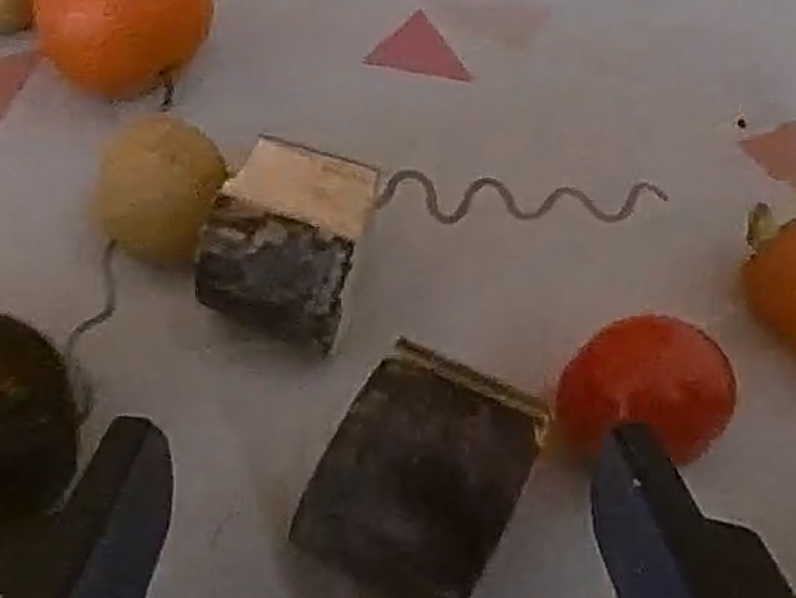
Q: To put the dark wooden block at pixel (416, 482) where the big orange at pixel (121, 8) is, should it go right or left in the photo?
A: Left
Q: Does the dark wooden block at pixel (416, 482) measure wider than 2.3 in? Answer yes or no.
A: No
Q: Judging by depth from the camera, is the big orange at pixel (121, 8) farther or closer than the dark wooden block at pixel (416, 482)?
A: Farther
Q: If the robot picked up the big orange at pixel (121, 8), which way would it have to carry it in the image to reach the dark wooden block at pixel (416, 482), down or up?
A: Down
